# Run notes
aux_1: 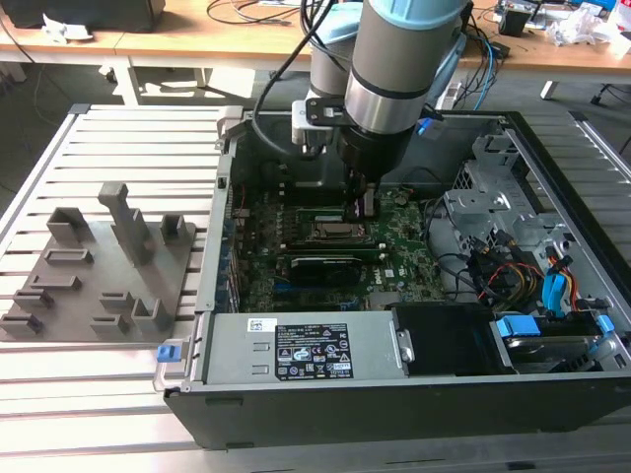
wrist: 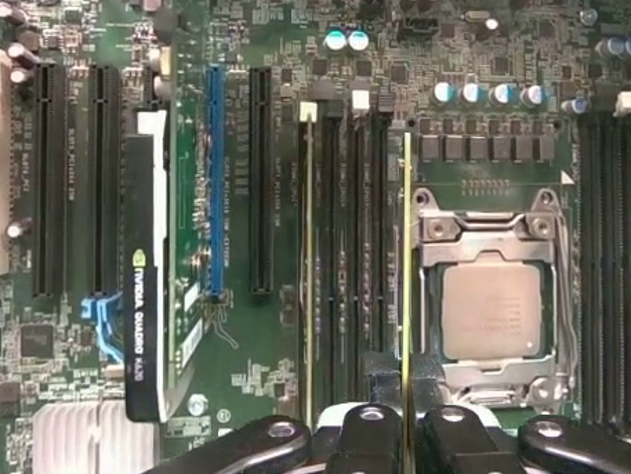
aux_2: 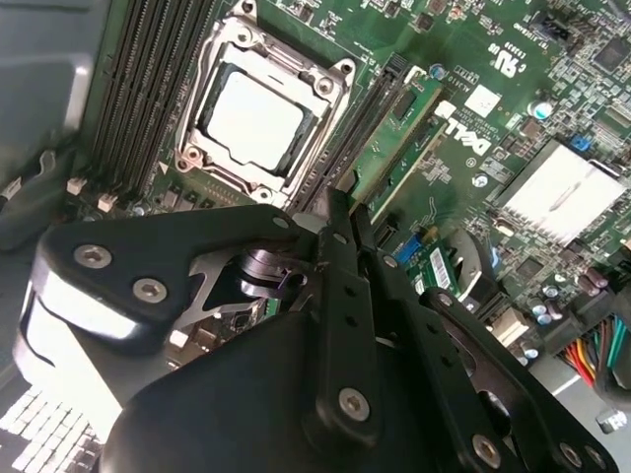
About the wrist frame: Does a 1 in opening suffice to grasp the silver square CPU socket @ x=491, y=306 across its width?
No.
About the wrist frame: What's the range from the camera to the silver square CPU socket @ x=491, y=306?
9.0 in.
